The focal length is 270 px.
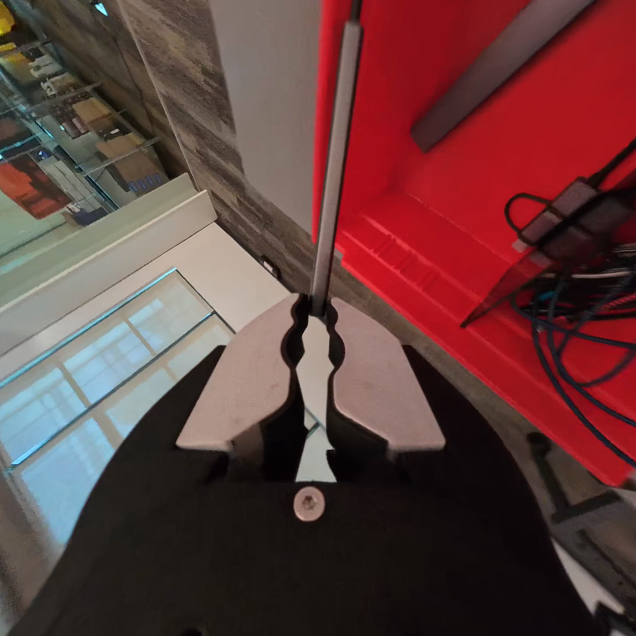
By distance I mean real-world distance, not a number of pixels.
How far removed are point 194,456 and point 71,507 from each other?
3197 millimetres

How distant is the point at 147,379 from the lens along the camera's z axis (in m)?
2.55

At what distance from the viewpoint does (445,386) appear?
0.08 metres

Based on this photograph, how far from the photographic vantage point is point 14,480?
214.9 centimetres

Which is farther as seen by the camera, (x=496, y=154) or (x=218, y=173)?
(x=218, y=173)

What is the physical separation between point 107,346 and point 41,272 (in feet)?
2.90

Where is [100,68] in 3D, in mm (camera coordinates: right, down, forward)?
(-2202, -2531, 2703)

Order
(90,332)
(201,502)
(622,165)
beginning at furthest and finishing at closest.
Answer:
(90,332) → (622,165) → (201,502)

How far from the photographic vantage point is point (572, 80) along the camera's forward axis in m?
0.14

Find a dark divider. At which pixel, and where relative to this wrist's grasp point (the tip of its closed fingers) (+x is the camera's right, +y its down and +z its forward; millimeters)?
(505,292), offset (130, -8, 40)

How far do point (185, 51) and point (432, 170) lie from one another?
210.8 cm

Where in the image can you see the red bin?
[430, 240]

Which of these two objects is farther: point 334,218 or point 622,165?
point 622,165

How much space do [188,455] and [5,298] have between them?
3.61 metres

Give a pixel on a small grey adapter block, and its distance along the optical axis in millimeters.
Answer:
(574,197), 167 millimeters

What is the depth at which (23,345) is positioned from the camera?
2.50 m

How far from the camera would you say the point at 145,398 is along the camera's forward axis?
2479 millimetres

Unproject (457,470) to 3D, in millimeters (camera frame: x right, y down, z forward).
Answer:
(31, 34, 59)

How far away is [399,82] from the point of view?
161 millimetres

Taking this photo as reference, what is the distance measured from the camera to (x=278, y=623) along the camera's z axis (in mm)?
38
